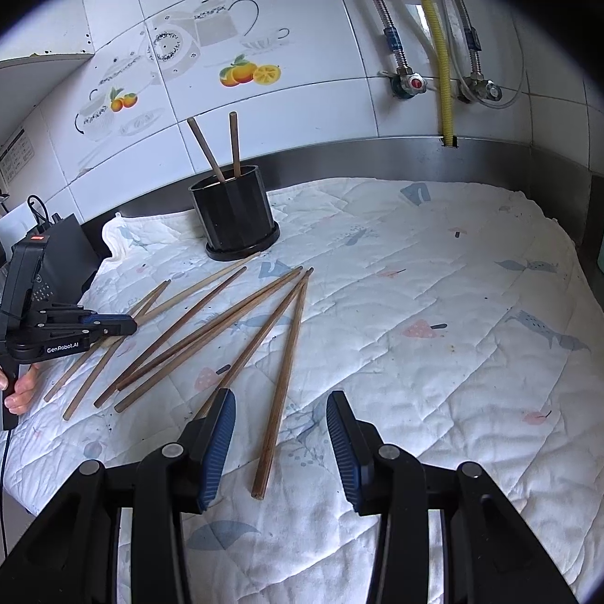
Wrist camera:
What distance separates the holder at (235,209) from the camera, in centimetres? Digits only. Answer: 34.4
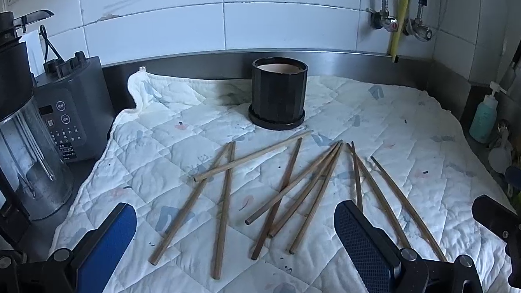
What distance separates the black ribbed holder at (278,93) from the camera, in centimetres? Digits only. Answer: 40.7
